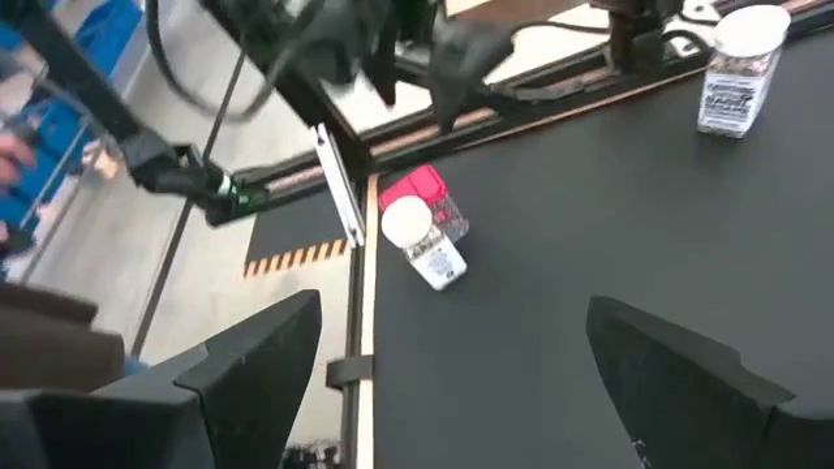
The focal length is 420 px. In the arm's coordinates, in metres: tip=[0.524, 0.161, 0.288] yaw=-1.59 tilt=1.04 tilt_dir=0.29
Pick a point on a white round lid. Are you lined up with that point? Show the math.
White round lid: at (751, 30)
Going straight down, the gripper lands at: (606, 452)
Gap right in the image ~ 0.186 m
Gap up in the image ~ 0.275 m
Image right, in the arm's axes = (cos(yaw), sin(yaw)) = (cos(-1.59), sin(-1.59)) = (-0.019, -1.000)
Image up, in the arm's axes = (-sin(yaw), cos(yaw)) = (1.000, -0.019)
Move = gap right * image right + gap up * image up = 0.186 * (-0.019, -1.000) + 0.275 * (1.000, -0.019) = (0.271, -0.191) m
New position = tip + move = (0.524, 0.161) + (0.271, -0.191) = (0.795, -0.030) m
Length of the move = sqrt(0.271**2 + (-0.191)**2) = 0.332 m
Lined up (within 0.02 m)? 0.332 >= 0.02, so no
